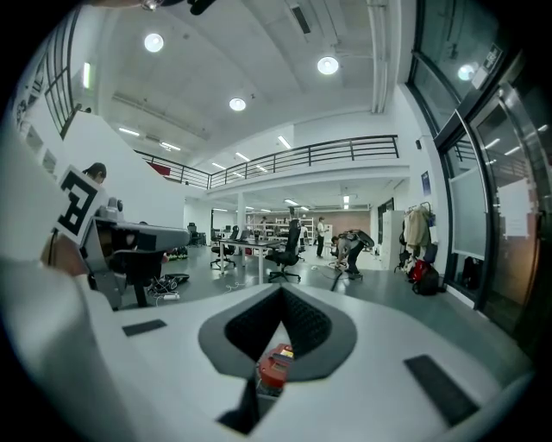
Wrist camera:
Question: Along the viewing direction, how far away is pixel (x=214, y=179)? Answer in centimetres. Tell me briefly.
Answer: Relative to the camera, pixel (x=214, y=179) sits at a depth of 636.2 cm.

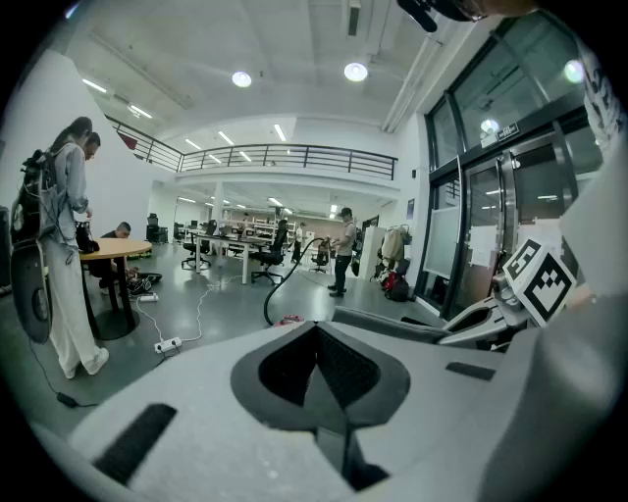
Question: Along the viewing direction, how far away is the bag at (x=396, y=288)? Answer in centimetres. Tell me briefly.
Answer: Relative to the camera, the bag at (x=396, y=288) sits at a depth of 269.9 cm.

